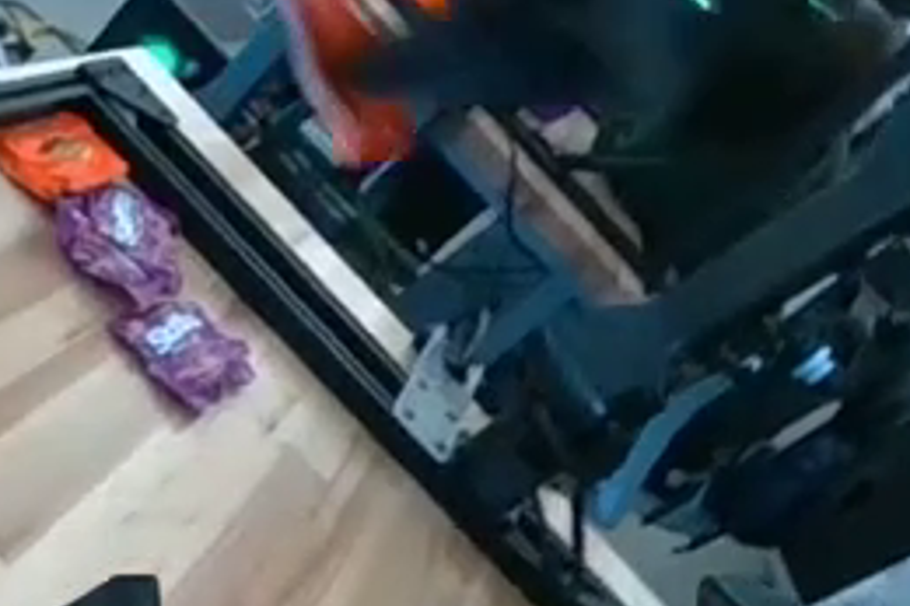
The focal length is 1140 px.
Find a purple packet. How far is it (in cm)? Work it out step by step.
Pixel: (117, 232)
Endpoints: (68, 200), (180, 284)
Span in the image = √((180 - 68)² + (284 - 200)²) = 140 px
True span ≈ 7.9 cm
Distance from the camera = focal length · true span / span in the image = 1140 · 7.9 / 140 = 64.3 cm
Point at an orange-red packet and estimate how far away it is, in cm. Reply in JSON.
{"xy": [57, 159], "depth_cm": 65.2}
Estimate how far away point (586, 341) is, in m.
0.71
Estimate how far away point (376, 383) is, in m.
0.76
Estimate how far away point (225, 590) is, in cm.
53.9
